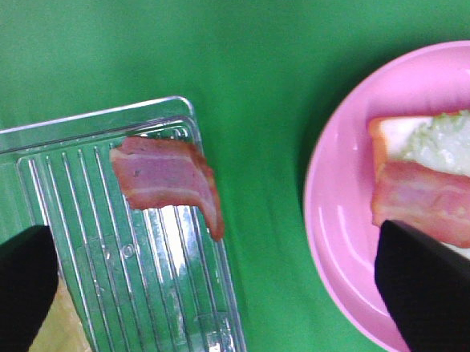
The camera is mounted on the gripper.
> Along the approach axis only, how far from the fingertips to the plate @ x=429, y=80, in centimeters? A rough figure will do. Digits only.
16
> Shift needed to aim at the plate @ x=429, y=80, excluding any forward motion, in centimeters? A rough figure will do. Digits only. Use signs: + is right and down.
[14, -2]
> How far in front of the tool tip does the bacon @ x=160, y=172 sit along the tool axis, ignoring sideways offset, in centimeters? A rough figure will do. Digits only.
14
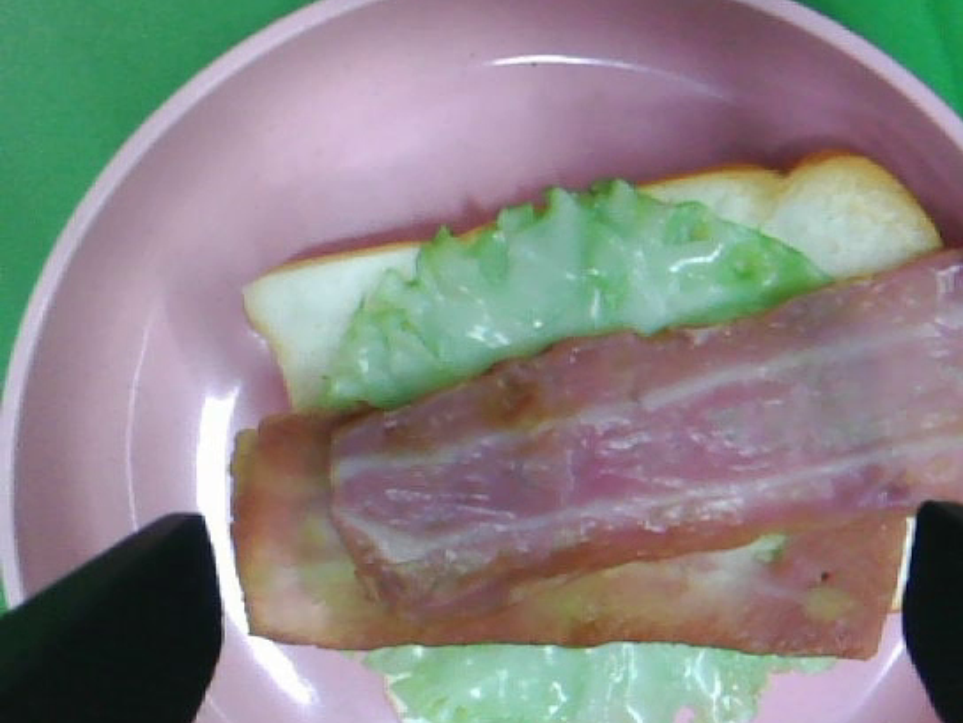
> Along the approach axis only, how far from the fingertips to the bacon @ x=595, y=454, in centimeters? A rough figure will do. Digits only.
5
> Shift needed to aim at the plate @ x=427, y=96, excluding any forward motion, in centimeters? A rough figure will do. Digits only. Positive means right and down.
[-3, -6]
> How far in front of the tool tip does the plate @ x=427, y=96 sit along the tool axis, ignoring sideways offset, in centimeters? A rough figure will do. Digits only.
8
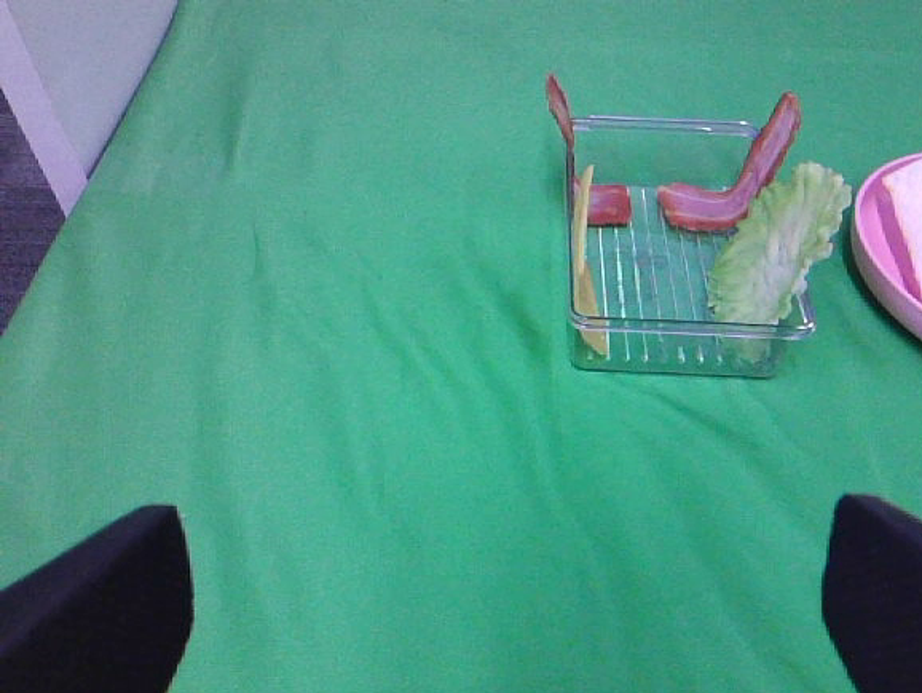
> Along the approach axis only, how far from the fingertips to the lettuce @ x=756, y=275, in centimeters? A rough figure will do. Digits only.
35
